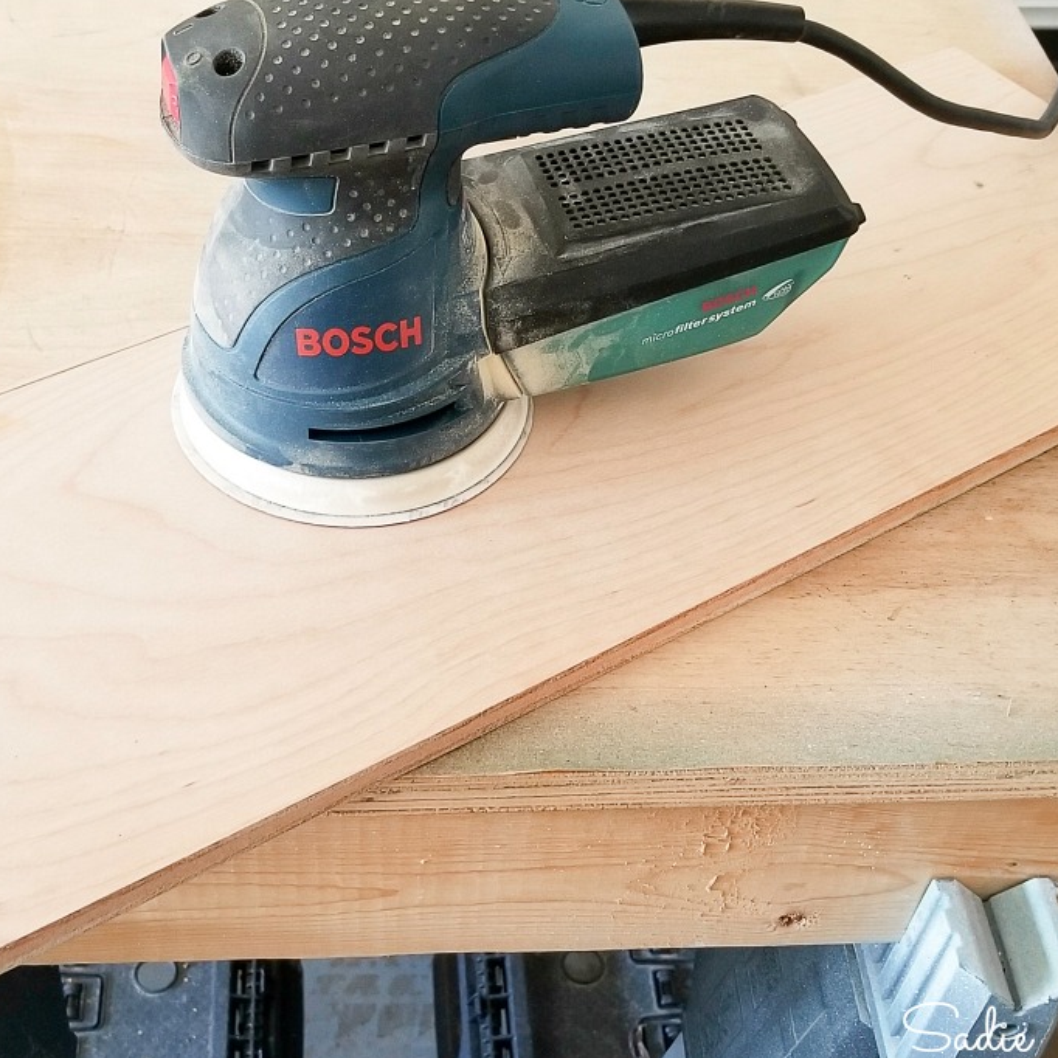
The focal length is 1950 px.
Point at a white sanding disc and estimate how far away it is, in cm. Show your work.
Position in the image: (352, 494)
Endpoints: (194, 466), (514, 463)
Size in the image = sqrt((514 - 194)^2 + (466 - 463)^2) = 320 px
Actual size ≈ 11.4 cm
Distance = focal length * actual size / size in the image = 1950 * 11.4 / 320 = 69.5 cm
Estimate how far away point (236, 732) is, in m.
0.631
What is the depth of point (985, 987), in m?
0.649
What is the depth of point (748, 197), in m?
0.712
